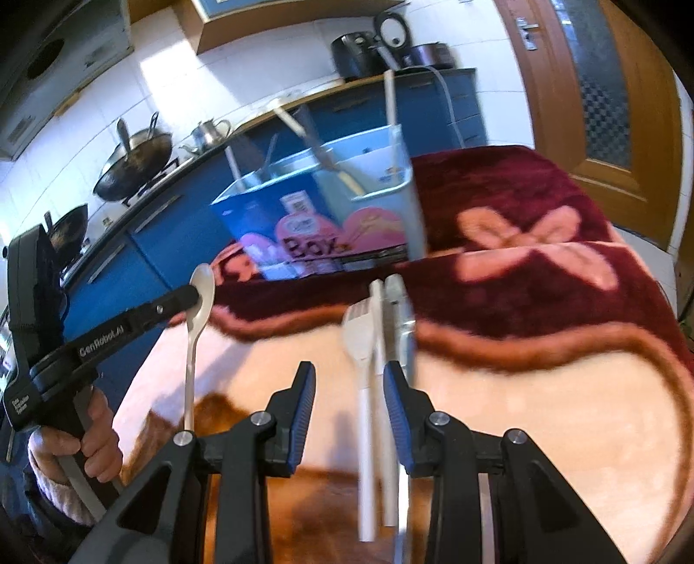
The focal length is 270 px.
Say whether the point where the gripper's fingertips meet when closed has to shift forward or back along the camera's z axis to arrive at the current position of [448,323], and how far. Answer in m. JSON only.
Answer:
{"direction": "forward", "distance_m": 0.037}

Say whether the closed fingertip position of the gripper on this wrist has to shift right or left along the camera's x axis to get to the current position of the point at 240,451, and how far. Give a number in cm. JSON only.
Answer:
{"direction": "left", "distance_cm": 3.0}

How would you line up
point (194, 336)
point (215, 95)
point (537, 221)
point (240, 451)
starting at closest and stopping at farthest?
point (240, 451) < point (194, 336) < point (537, 221) < point (215, 95)

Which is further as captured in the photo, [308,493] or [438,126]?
[438,126]

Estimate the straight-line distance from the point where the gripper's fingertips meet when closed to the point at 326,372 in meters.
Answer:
0.051

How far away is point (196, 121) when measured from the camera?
2.604ft

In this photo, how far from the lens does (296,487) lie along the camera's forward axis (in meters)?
0.121

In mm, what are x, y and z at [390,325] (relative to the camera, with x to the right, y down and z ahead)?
(28, 16, 179)

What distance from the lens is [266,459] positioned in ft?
0.204

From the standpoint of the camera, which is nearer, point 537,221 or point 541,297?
point 541,297

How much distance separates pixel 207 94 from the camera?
29.94 inches

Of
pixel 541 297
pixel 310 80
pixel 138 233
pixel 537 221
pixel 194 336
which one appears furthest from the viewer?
pixel 310 80

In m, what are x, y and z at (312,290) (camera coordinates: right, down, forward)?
(-0.033, -0.010, 0.249)

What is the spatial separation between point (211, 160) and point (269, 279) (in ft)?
1.570

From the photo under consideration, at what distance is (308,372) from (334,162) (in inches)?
5.67

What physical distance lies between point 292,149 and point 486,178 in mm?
561

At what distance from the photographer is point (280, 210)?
0.204 metres

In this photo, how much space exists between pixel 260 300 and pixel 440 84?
3.927 feet

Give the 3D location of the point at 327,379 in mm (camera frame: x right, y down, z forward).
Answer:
(-14, 52, 172)

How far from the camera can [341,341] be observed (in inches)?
7.53

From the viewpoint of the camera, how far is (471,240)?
0.797 feet

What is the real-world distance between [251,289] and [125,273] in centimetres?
51.1

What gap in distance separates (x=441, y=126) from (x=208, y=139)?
968mm

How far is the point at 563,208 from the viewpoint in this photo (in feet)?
0.657

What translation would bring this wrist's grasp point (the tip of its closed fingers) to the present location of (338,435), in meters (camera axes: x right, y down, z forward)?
(-0.006, 0.041, 0.010)

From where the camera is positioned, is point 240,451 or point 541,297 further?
point 541,297

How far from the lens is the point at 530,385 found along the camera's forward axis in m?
0.114
